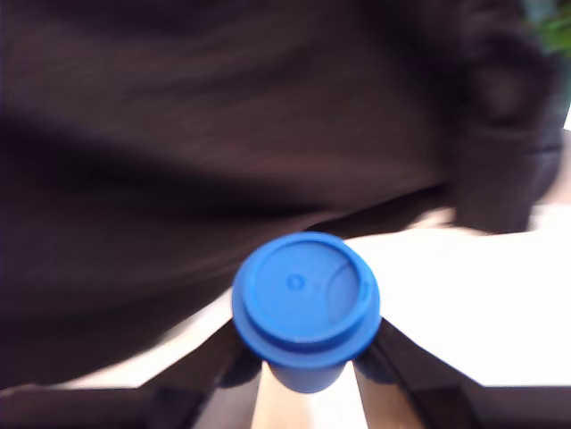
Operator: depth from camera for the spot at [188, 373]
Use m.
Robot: About 0.085 meters
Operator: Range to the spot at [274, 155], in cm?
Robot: About 25.1 centimeters
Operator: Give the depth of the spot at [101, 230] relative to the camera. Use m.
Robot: About 0.226 meters
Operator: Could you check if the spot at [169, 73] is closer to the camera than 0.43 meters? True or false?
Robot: True
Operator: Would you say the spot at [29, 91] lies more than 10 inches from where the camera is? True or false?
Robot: False
